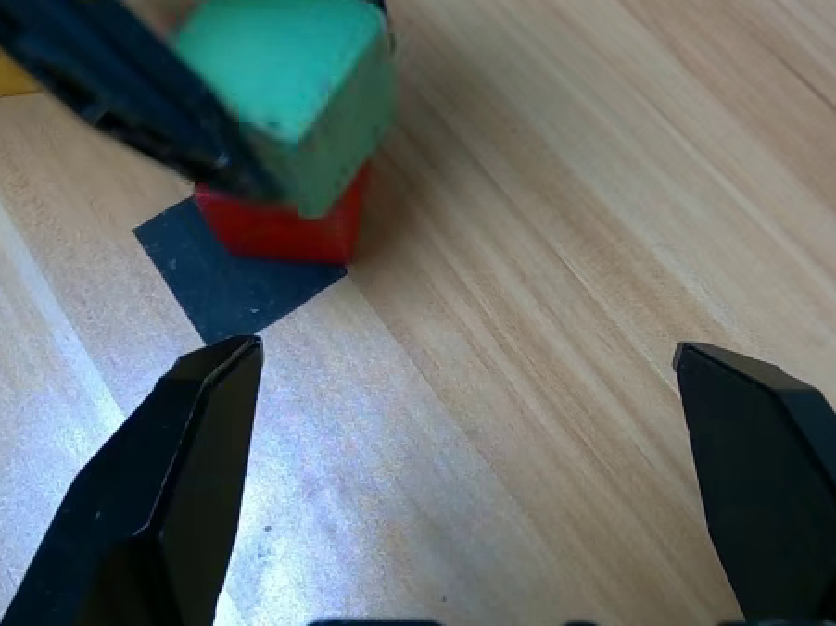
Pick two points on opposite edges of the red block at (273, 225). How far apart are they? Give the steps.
Real size ≈ 4.3 cm
Opposite edges: (215, 234), (360, 213)
Size in pixels = √((360 - 215)² + (234 - 213)²) = 147 px
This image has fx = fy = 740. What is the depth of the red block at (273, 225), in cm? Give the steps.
Depth = focal length × real size / size in pixels = 740 × 4.3 / 147 = 21.6 cm
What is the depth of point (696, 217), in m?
0.228
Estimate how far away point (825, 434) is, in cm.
9.2
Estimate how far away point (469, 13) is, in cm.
25.7
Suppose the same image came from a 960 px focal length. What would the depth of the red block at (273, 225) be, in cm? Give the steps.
Depth = focal length × real size / size in pixels = 960 × 4.3 / 147 = 28.1 cm
